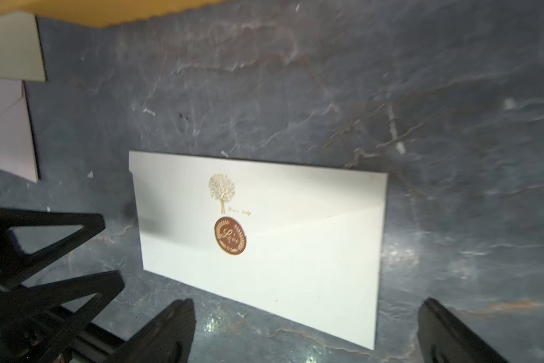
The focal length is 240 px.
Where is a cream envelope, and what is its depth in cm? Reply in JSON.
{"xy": [301, 268], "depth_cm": 16.8}
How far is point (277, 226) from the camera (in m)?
0.169
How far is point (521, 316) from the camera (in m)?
0.122
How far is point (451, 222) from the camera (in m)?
0.126
